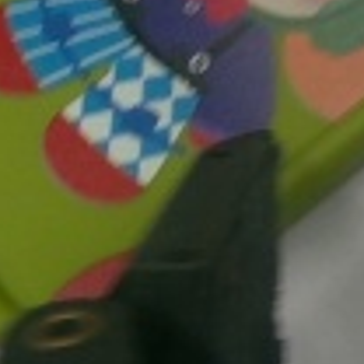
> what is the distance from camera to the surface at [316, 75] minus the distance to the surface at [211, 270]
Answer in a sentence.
The surface at [316, 75] sits 5.3 cm further back.
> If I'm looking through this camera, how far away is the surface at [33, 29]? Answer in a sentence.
I'd estimate 13.6 cm.
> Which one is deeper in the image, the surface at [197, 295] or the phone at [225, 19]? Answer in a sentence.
It would be the phone at [225, 19].
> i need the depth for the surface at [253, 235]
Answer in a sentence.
It's roughly 8.2 cm from the lens.
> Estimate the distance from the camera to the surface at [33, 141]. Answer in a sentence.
I'd say 12.8 cm.
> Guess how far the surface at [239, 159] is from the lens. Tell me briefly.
Roughly 8.8 cm from the viewpoint.
